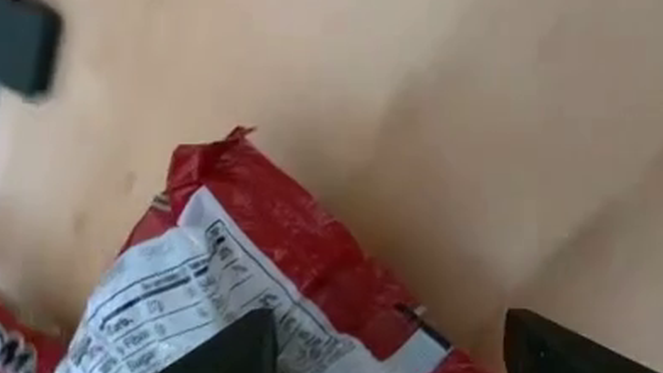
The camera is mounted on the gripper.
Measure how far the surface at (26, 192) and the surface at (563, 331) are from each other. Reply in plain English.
Straight-line distance, the surface at (26, 192) to the surface at (563, 331): 17.3 cm.

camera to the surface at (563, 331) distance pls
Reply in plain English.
By my estimate, the surface at (563, 331) is 9.2 cm from the camera.

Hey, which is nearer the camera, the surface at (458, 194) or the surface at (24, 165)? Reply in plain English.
Of the surface at (24, 165) and the surface at (458, 194), the one nearer the lens is the surface at (458, 194).

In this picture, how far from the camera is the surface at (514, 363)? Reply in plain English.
The camera depth at the surface at (514, 363) is 9.8 cm.

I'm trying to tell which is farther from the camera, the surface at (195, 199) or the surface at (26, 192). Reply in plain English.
Of the surface at (195, 199) and the surface at (26, 192), the one sitting further away is the surface at (26, 192).

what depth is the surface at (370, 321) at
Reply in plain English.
The camera sees the surface at (370, 321) at a depth of 10.2 cm.

